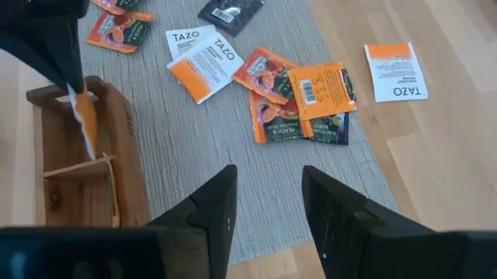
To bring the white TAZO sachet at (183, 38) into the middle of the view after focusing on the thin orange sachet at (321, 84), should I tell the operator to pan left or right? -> left
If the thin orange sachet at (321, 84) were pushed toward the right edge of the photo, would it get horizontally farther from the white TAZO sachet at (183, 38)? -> yes
